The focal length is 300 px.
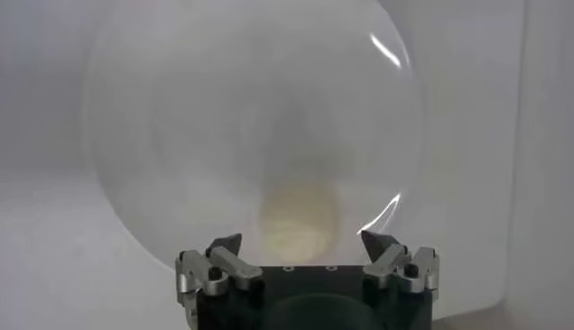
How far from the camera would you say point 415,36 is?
0.313 m

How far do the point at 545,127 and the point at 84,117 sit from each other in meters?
0.484

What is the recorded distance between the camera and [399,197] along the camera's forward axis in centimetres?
32.2

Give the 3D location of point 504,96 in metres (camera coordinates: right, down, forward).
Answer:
(0.259, -0.081, 0.352)

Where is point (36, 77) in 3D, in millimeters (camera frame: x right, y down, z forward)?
(-193, -67, 232)

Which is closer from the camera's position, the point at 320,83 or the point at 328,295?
the point at 328,295

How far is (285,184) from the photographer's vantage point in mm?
288

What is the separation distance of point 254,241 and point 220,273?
0.137 m

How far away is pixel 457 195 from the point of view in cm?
34.9

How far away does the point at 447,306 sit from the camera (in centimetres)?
36.3

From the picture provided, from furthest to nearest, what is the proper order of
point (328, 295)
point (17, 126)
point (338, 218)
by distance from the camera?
point (338, 218)
point (17, 126)
point (328, 295)

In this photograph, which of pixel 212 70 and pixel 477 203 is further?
pixel 477 203

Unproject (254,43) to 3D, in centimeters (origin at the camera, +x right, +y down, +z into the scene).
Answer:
(-2.9, -10.7, 26.5)

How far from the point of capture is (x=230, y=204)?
10.85 inches

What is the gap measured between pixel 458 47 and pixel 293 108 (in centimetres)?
20.4

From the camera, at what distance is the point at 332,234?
0.994 feet

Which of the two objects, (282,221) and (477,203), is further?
(477,203)

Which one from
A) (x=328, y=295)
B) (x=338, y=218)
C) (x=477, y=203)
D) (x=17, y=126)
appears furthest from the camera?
(x=477, y=203)

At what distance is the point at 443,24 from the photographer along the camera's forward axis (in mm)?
320

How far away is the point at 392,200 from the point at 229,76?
208 millimetres

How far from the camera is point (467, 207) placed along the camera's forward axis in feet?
1.167

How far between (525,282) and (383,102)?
312 millimetres

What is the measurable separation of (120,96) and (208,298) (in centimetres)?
18.2
